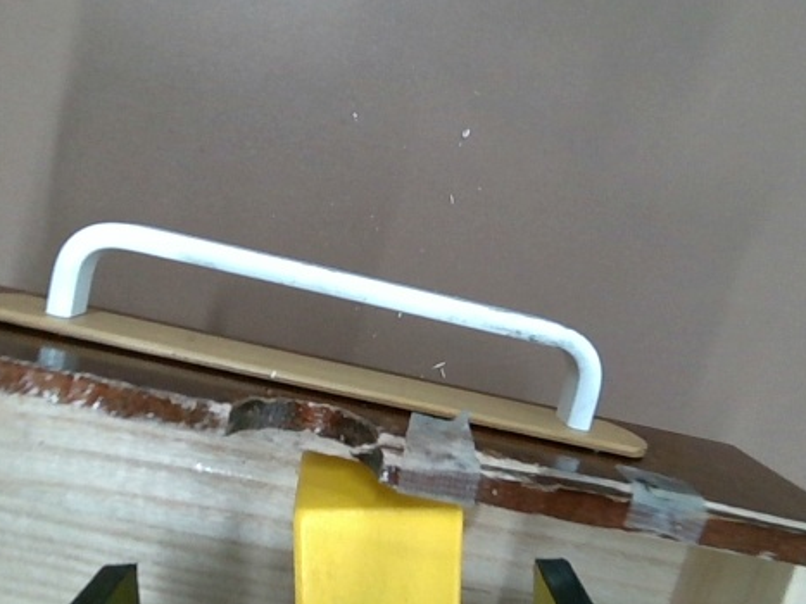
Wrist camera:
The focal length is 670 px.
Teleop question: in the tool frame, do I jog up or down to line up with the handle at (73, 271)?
up
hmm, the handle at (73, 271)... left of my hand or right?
left
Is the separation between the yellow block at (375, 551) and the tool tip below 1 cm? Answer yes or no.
no
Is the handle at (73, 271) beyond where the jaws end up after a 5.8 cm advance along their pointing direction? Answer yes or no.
no
